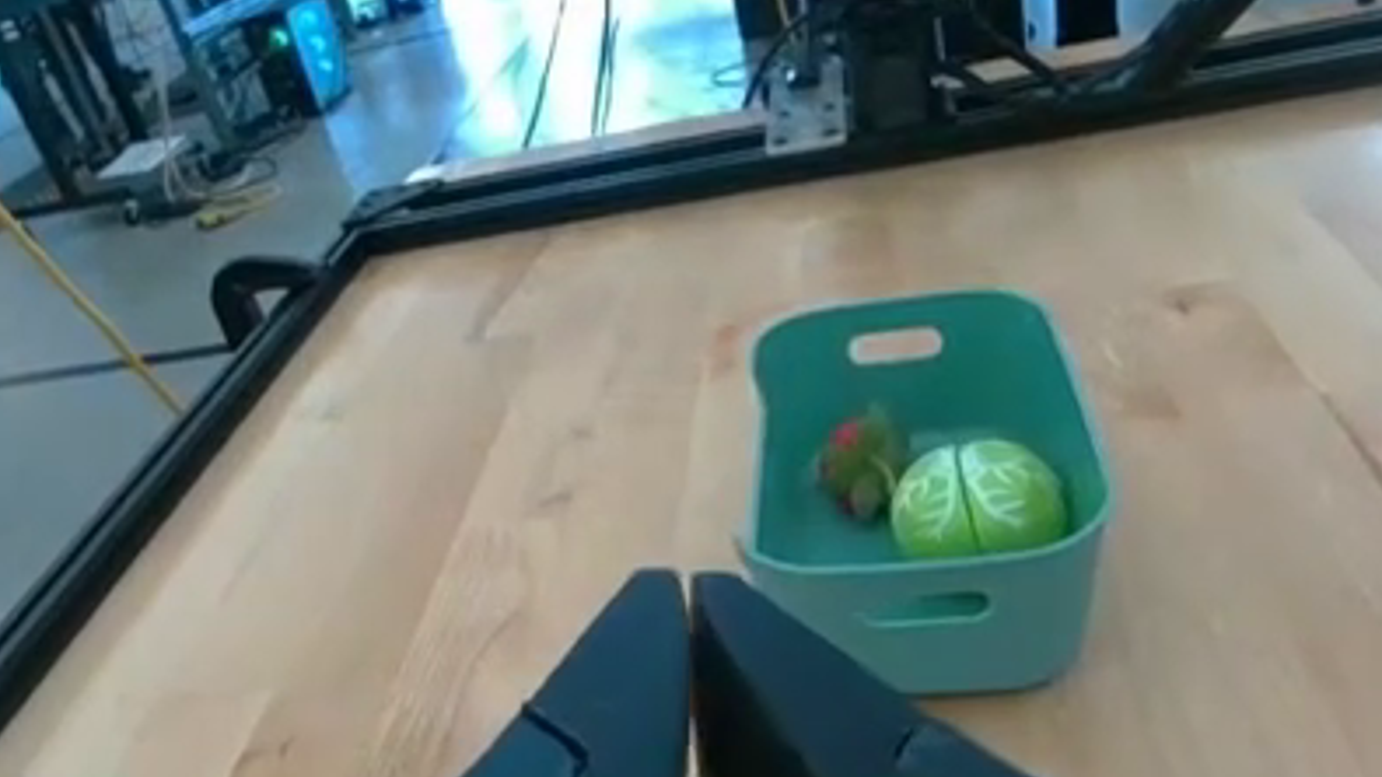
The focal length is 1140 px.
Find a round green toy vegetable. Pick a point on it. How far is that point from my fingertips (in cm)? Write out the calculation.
Where the fingertips would meet: at (691, 632), depth: about 11.0 cm
Round green toy vegetable: at (977, 505), depth: about 34.1 cm
Ahead = object depth - fingertip depth = 34.1 - 11.0 = 23.1 cm
Right of the fingertips: about 10.8 cm
Down from the fingertips: about 0.2 cm
Distance = sqrt(ahead^2 + right^2 + down^2) = sqrt(23.1^2 + 10.8^2 + 0.2^2) = 25.5 cm
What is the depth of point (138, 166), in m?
4.188
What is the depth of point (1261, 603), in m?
0.332
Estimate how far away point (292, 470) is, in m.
0.550
